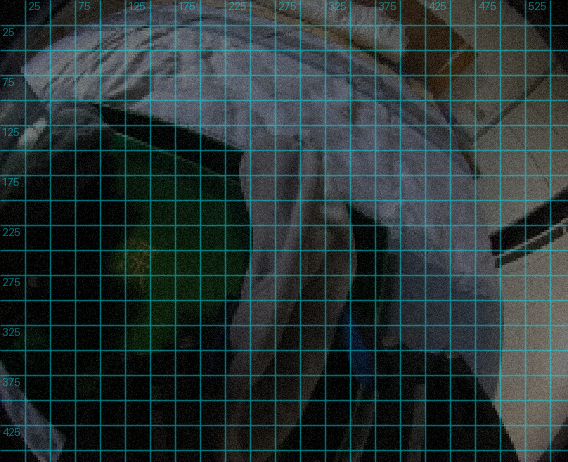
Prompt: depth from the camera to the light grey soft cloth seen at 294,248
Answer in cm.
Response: about 9.2 centimeters

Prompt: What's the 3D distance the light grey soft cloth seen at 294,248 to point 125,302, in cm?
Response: about 10.6 centimeters

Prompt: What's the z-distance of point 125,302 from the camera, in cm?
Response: about 10.5 centimeters

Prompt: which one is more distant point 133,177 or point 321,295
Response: point 133,177

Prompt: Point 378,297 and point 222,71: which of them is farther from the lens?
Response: point 222,71

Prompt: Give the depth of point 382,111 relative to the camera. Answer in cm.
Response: about 33.0 centimeters

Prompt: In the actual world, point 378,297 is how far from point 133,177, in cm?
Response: about 19.0 centimeters

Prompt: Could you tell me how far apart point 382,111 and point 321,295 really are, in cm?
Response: about 37.8 centimeters

